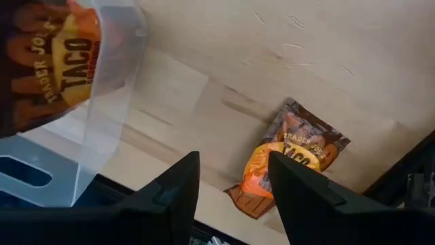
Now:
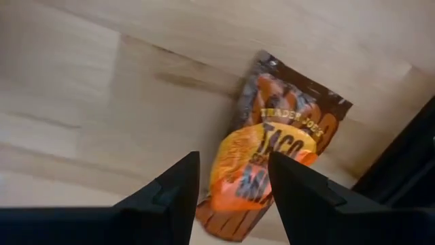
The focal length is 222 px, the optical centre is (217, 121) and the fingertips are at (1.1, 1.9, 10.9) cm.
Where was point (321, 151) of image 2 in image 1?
[323, 169]
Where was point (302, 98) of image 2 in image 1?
[313, 130]
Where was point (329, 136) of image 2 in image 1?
[331, 160]
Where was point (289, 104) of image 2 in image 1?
[303, 133]
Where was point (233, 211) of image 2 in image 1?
[255, 195]
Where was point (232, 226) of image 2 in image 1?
[253, 205]
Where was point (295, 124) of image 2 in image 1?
[305, 147]
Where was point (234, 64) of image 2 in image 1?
[271, 103]
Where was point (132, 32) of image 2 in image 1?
[215, 77]
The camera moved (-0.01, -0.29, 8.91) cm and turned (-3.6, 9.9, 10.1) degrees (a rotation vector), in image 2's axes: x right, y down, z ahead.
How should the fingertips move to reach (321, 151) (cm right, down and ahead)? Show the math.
Match in image 1: (323, 169)
Lens distortion: small
Without the rotation = (323, 169) rotated by (3.6, -9.9, -10.1) degrees = (283, 137)
Shift in x = 283 - 321 = -38 px
Pixels from centre = 283 - 217 = 66 px
Depth = (focal length * move right - pixels from centre * move ahead) / shift = (222 * (-0.01) - 66 * 8.91) / (-38) = (-2.22 - 588.06) / (-38) = -590.28 / (-38) = 15.5 cm
Right of the camera = (x - centre x) * depth / focal length = (321 - 217) * 15.5 / 222 = 7.3 cm
Down from the camera = (y - centre y) * depth / focal length = (151 - 121) * 15.5 / 222 = 2.1 cm
Offset = (right, down, depth) - fingertips = (7.3, 2.1, 15.5) - (1.1, 1.9, 10.9) = (6.2, 0.2, 4.6) cm
Between the fingers? no
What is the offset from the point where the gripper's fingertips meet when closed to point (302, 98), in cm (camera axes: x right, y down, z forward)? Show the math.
Match in image 1: (313, 130)
Lens distortion: small
Without the rotation = (313, 130) rotated by (3.6, -9.9, -10.1) degrees = (269, 103)
Shift in x = 269 - 302 = -33 px
Pixels from centre = 269 - 217 = 52 px
Depth = (focal length * move right - pixels from centre * move ahead) / shift = (222 * (-0.01) - 52 * 8.91) / (-33) = (-2.22 - 463.32) / (-33) = -465.54 / (-33) = 14.1 cm
Right of the camera = (x - centre x) * depth / focal length = (302 - 217) * 14.1 / 222 = 5.4 cm
Down from the camera = (y - centre y) * depth / focal length = (98 - 121) * 14.1 / 222 = -1.5 cm
Offset = (right, down, depth) - fingertips = (5.4, -1.5, 14.1) - (1.1, 1.9, 10.9) = (4.3, -3.4, 3.2) cm
Between the fingers? no
